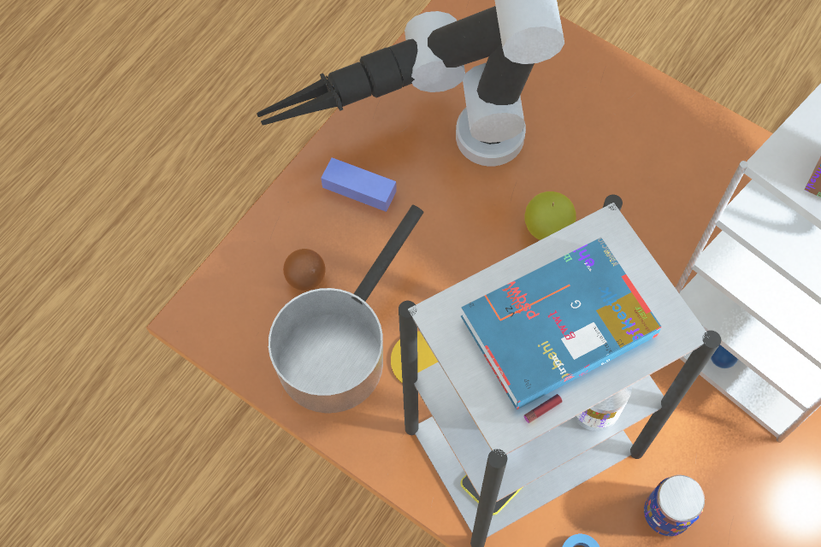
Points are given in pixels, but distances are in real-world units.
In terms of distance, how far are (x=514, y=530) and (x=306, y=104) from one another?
730 mm

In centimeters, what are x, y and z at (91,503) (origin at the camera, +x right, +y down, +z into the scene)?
(-67.4, 48.7, 234.1)

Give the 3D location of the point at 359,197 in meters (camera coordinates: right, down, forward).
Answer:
(-0.084, -0.125, 1.829)

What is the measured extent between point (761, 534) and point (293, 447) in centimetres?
108.8

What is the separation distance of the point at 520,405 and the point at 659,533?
53.7cm

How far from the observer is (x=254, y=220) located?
1.829m

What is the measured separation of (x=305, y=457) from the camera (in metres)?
2.377

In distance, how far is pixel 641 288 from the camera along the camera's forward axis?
1.254 meters

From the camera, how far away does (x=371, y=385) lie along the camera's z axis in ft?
5.490

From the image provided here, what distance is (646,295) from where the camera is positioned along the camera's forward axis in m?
1.250

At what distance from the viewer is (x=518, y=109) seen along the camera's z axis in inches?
68.99

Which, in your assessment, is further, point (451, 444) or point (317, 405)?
point (317, 405)

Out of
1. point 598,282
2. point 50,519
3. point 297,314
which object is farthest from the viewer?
point 50,519

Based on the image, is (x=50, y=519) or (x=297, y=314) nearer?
(x=297, y=314)

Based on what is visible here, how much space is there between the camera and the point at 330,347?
1.732m

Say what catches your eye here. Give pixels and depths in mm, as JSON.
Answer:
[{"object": "jar", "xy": [674, 505], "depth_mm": 1528}, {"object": "book", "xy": [559, 322], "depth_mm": 1209}]

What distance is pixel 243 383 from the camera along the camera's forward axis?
5.621 feet

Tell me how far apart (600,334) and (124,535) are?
1453mm
